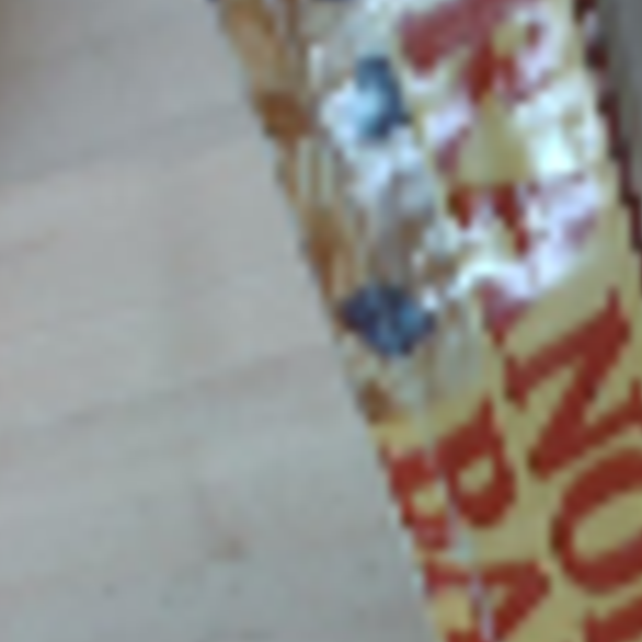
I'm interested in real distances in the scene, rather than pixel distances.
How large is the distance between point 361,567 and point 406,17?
18.4cm

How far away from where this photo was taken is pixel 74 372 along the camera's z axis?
0.977 feet

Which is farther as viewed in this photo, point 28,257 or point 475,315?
point 28,257

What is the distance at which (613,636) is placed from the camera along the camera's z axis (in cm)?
16.8

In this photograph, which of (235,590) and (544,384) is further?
(235,590)

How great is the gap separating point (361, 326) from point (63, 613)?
0.18 meters

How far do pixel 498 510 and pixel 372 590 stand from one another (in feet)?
0.51

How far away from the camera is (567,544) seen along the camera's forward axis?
0.16 meters

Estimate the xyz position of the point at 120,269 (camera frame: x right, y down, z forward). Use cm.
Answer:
(-4.0, -0.8, 28.8)

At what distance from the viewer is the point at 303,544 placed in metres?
0.31

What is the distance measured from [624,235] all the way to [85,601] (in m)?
0.20

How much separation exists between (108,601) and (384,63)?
19.6 centimetres

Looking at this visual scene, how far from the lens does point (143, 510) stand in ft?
1.02

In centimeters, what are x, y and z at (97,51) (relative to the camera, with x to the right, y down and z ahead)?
(-4.2, -3.7, 27.2)

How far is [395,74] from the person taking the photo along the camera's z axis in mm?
143

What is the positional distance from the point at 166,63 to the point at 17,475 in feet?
0.26

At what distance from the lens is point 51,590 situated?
31.9cm

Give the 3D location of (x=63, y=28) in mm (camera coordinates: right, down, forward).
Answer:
(-48, -40, 270)

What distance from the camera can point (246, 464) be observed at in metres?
0.30

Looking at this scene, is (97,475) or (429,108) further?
(97,475)

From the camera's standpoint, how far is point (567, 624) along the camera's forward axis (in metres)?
0.17
